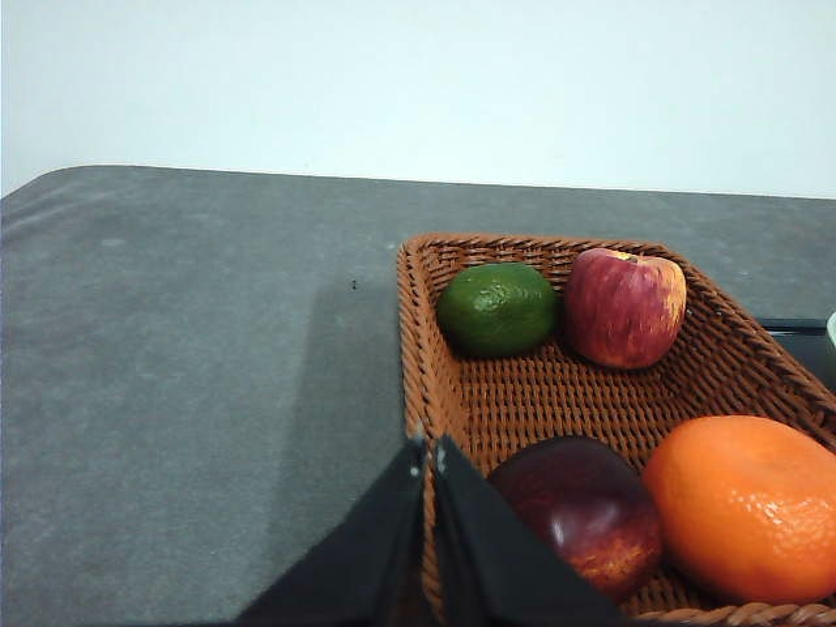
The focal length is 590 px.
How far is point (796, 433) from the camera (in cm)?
24.0
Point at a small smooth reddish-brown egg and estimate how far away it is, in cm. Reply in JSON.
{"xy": [583, 511], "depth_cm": 19.8}
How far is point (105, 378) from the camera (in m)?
0.348
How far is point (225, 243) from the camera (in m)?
0.528
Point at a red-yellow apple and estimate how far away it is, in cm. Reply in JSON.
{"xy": [626, 307], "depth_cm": 33.7}
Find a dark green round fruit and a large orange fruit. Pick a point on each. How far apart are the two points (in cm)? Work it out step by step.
Dark green round fruit: at (498, 308), depth ≈ 34.5 cm
Large orange fruit: at (747, 503), depth ≈ 21.0 cm
Offset in the image plane ≈ 10.0 cm
Depth offset = 34.5 − 21.0 = 13.5 cm
Straight-line distance = √(offset in the image plane² + depth offset²) = √(10.0² + 13.5²) = 16.8 cm
